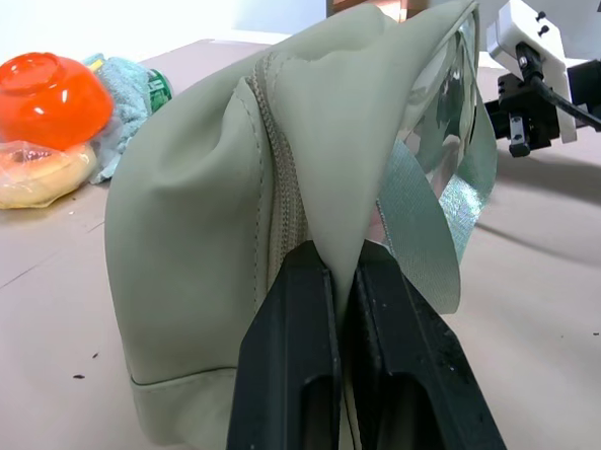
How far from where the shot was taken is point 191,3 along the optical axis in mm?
796

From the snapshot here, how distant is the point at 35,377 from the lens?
210 mm

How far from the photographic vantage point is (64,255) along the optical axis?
29.5cm

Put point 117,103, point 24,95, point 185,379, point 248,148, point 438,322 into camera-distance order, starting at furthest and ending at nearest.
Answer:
point 117,103
point 24,95
point 185,379
point 248,148
point 438,322

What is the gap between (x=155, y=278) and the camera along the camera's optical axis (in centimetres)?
10.3

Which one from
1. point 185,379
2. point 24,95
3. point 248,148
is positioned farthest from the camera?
point 24,95

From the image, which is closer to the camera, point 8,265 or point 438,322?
point 438,322

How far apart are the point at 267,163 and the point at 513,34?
253mm

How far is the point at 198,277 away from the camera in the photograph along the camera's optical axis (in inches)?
4.07

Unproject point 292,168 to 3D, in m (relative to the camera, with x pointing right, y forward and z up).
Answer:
(-0.002, 0.092, 0.013)

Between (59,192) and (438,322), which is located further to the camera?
(59,192)

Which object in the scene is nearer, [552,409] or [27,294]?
[552,409]

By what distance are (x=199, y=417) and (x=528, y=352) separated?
167mm

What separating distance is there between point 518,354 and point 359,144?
17.5cm

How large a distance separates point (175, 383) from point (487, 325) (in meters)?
0.171

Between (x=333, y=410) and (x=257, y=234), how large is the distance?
0.049 m

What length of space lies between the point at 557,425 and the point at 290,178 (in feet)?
0.552

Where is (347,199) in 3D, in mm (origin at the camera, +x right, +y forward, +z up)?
(9, 78, 5)

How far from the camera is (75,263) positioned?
28.8cm

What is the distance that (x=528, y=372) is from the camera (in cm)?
19.1

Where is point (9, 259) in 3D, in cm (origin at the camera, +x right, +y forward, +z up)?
(-21.8, 29.4, -2.6)

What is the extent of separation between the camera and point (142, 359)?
0.112 m

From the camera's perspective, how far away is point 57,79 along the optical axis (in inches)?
13.80
